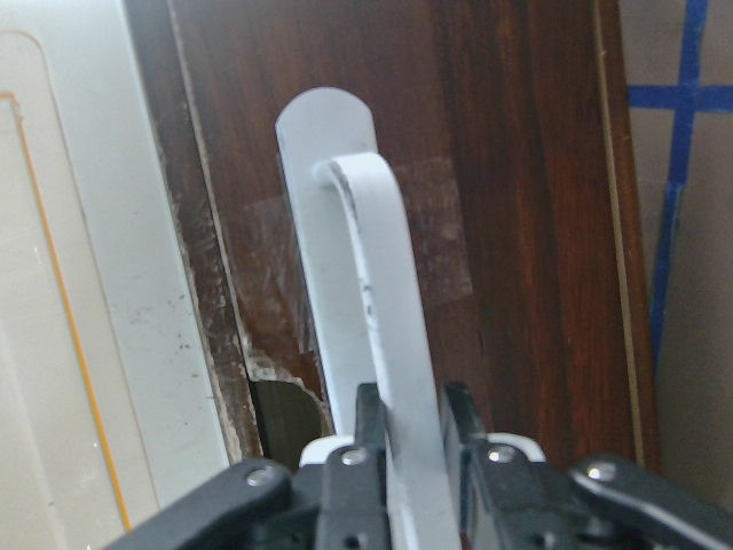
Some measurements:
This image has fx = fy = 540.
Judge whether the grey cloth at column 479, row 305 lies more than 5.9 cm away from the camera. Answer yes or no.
I'd need a view that shows the grey cloth, and this one doesn't.
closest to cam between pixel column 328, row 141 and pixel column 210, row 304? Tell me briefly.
Pixel column 328, row 141 is closest.
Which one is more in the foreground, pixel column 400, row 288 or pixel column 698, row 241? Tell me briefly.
Going with pixel column 400, row 288.
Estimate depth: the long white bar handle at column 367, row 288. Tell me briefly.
I'd estimate 13.8 cm.
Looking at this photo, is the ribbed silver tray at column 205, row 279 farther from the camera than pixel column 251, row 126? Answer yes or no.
I don't see a ribbed silver tray.
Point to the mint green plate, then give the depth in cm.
I can't find the mint green plate in this picture.
